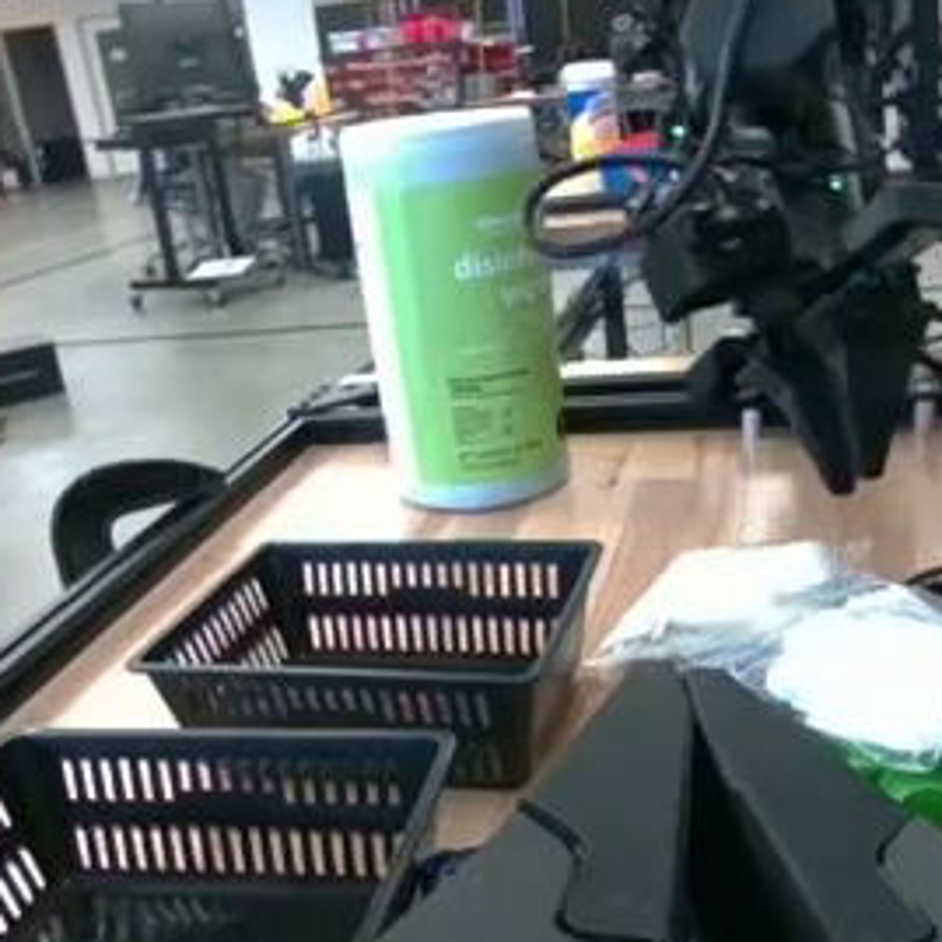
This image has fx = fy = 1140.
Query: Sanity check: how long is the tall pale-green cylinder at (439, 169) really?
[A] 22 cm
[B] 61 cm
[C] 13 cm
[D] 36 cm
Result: [A] 22 cm
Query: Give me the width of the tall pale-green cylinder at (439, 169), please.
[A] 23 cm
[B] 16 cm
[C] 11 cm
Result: [C] 11 cm
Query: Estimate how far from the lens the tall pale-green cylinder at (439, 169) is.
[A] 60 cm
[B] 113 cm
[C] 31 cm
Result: [A] 60 cm
